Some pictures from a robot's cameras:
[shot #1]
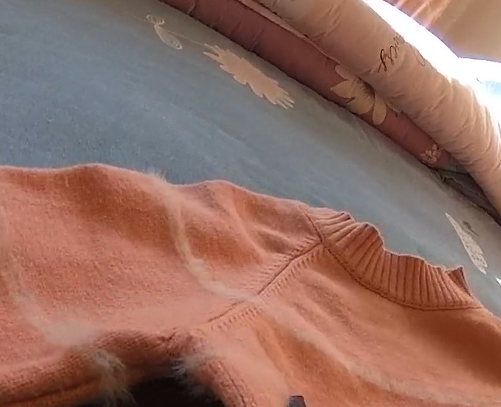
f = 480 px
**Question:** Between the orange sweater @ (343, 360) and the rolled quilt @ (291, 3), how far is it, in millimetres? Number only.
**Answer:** 659

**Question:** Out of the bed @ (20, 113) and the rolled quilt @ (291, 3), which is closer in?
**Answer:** bed

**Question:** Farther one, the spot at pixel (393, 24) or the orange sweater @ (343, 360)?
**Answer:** spot at pixel (393, 24)

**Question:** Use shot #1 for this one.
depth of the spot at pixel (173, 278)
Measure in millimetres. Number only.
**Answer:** 235

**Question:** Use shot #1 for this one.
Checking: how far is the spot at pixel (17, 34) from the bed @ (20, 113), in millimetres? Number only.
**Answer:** 139

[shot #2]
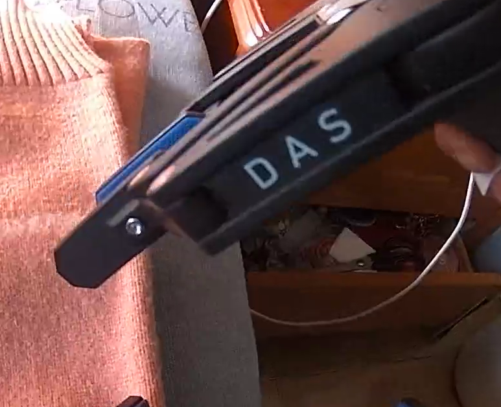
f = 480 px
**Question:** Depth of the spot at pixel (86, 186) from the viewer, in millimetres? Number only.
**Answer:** 202

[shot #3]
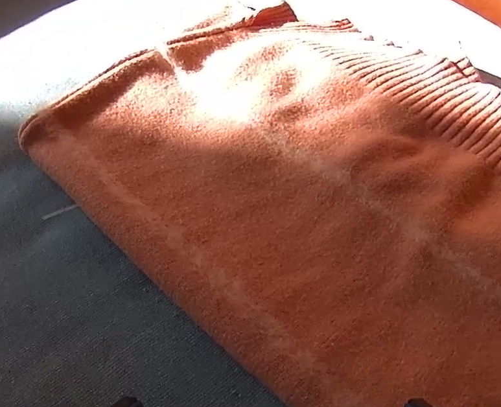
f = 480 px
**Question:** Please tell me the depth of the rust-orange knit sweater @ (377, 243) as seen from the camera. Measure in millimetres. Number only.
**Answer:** 229

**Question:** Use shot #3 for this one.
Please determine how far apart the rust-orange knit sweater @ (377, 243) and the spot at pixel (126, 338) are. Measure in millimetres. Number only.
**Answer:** 127

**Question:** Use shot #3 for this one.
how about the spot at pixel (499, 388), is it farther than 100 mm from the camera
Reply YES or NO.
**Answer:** YES

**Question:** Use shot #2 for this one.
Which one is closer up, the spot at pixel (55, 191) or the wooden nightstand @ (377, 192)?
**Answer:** spot at pixel (55, 191)

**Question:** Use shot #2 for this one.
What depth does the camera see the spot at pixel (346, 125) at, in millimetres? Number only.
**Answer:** 90

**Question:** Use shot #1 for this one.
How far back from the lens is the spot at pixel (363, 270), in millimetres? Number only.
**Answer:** 358

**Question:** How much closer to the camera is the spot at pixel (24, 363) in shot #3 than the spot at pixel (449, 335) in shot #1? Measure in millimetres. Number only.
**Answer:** 156

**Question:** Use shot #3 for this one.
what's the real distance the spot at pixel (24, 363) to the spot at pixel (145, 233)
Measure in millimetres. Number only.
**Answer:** 87

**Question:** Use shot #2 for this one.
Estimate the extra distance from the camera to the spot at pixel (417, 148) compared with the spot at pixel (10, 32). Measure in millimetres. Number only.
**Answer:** 243

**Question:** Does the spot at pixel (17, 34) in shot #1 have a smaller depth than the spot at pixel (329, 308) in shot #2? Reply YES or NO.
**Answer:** YES

